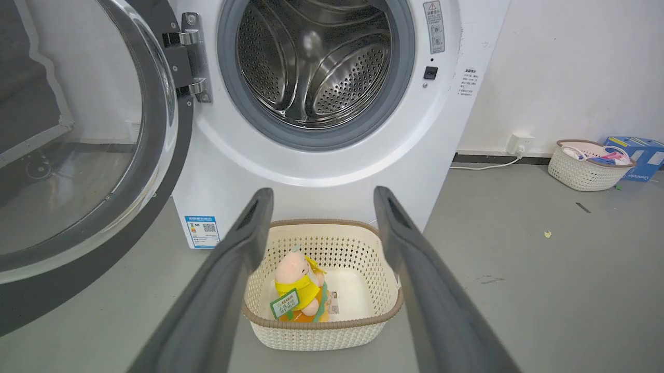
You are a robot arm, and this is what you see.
Query: Is the spot at pixel (502, 87) in front of the spot at pixel (373, 261), as seen from the camera? (Y/N)
Result: N
Query: Which sits in front relative to the camera, the spot at pixel (322, 180) or the spot at pixel (508, 67)?
Result: The spot at pixel (322, 180)
Query: How far into the scene is the spot at pixel (155, 274), counting from the camera, in centimeters?
Result: 61.6 cm
